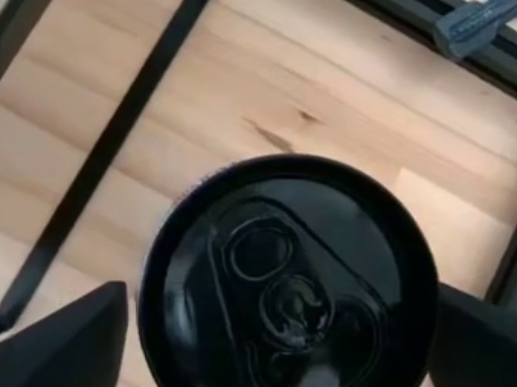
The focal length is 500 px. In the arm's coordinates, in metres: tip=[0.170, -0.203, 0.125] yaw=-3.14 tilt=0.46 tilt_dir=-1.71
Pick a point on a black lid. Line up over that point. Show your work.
Black lid: at (289, 293)
Spot straight below the gripper: (276, 298)
Gap right in the image ≈ 0.001 m
Gap up in the image ≈ 0.001 m
Image right, in the arm's axes = (cos(yaw), sin(yaw)) = (cos(-3.14), sin(-3.14)) = (-1.000, -0.002)
Image up, in the arm's axes = (-sin(yaw), cos(yaw)) = (0.002, -1.000)
Move = gap right * image right + gap up * image up = 0.001 * (-1.000, -0.002) + 0.001 * (0.002, -1.000) = (-0.001, -0.001) m
Goal = tip + move = (0.170, -0.203) + (-0.001, -0.001) = (0.169, -0.204) m
Distance to move = sqrt((-0.001)^2 + (-0.001)^2) = 0.001 m
Already lined up (within 0.02 m)? 0.001 < 0.02, so yes
